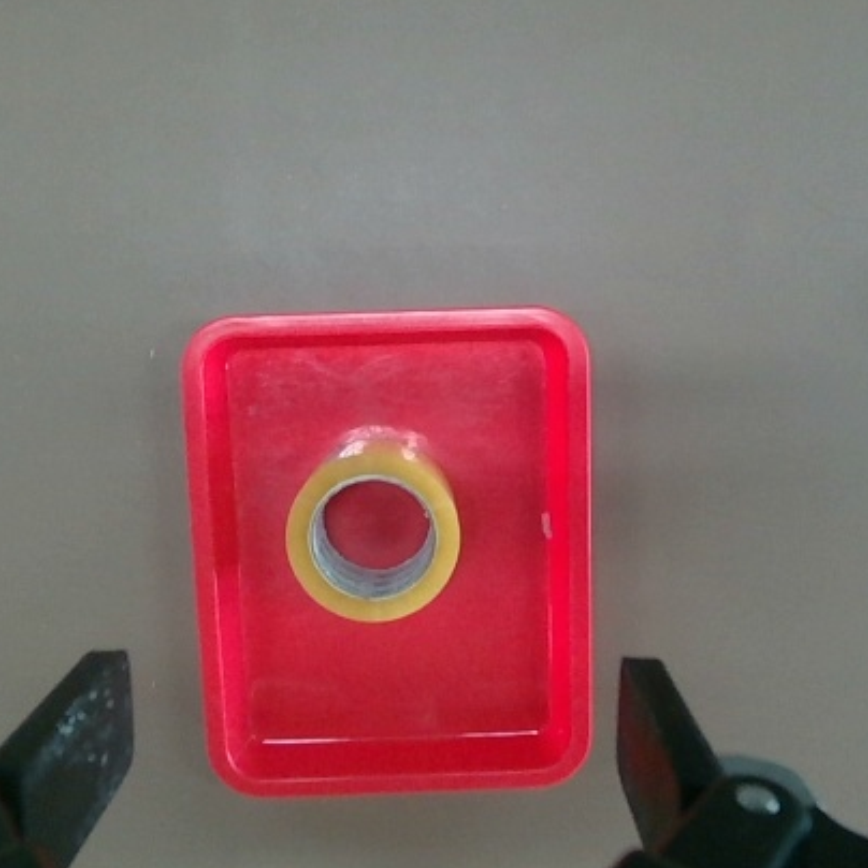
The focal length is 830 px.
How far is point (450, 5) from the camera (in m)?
0.547
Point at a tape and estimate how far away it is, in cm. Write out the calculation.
Pixel: (357, 591)
Opposite edges: (372, 441), (372, 621)
Size in pixels = 621 - 441 = 180 px
True size ~ 11.7 cm
Distance from the camera = focal length * true size / size in pixels = 830 * 11.7 / 180 = 54.0 cm
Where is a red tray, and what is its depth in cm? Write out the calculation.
Pixel: (463, 692)
Opposite edges: (383, 315), (397, 789)
Size in pixels = sqrt((397 - 383)**2 + (789 - 315)**2) = 474 px
True size ~ 32.9 cm
Distance from the camera = focal length * true size / size in pixels = 830 * 32.9 / 474 = 57.6 cm
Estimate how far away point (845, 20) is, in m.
0.552
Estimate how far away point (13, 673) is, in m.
0.592
